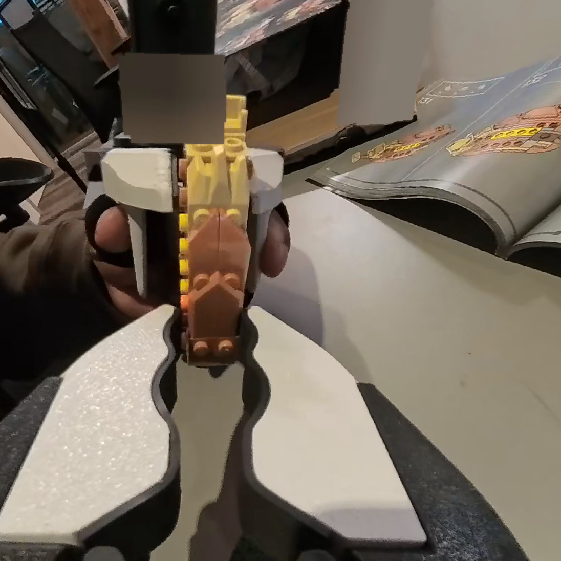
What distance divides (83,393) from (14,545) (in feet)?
0.112

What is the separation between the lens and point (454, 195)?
0.239 metres

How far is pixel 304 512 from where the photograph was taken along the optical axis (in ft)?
0.210

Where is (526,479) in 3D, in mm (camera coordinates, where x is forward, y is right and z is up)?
(162, 89, -76)

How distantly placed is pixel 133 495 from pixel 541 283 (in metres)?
0.218

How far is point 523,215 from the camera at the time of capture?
0.762ft

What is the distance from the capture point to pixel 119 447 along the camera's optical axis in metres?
0.070

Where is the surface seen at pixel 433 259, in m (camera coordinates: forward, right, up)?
(0.256, 0.083, 0.008)

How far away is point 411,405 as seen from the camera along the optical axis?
19.7 centimetres

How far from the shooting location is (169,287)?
0.206 m

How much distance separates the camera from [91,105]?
1.960 metres

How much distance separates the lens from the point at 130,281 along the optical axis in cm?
24.3

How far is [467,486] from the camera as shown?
0.075 m

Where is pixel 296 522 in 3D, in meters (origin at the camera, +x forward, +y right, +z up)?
(0.063, 0.002, -0.040)

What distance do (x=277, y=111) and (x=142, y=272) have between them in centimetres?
36.1

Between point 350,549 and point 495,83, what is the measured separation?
34.9 cm
